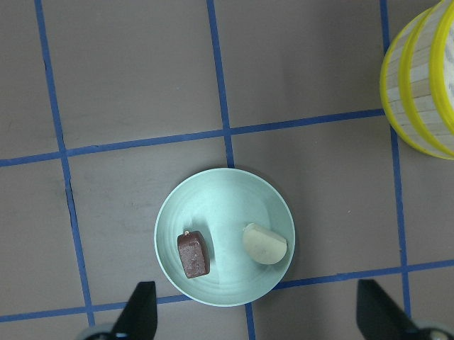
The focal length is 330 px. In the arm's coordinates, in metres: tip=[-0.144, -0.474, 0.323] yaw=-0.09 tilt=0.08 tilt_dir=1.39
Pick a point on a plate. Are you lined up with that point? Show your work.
Plate: at (219, 197)
Going straight down, the gripper lands at: (237, 204)
Error right in the image ≈ -0.026 m
Error up in the image ≈ 0.010 m
Image right, in the arm's axes = (cos(yaw), sin(yaw)) = (cos(-0.09), sin(-0.09)) = (0.996, -0.090)
Image up, in the arm's axes = (-sin(yaw), cos(yaw)) = (0.090, 0.996)
Move = error right · image right + error up · image up = -0.026 · (0.996, -0.090) + 0.010 · (0.090, 0.996) = (-0.025, 0.012) m
New position = tip + move = (-0.144, -0.474) + (-0.025, 0.012) = (-0.169, -0.462) m
Distance to move = √((-0.025)² + 0.012²) = 0.028 m
Lined up (within 0.02 m)? 0.028 ≥ 0.02, so no
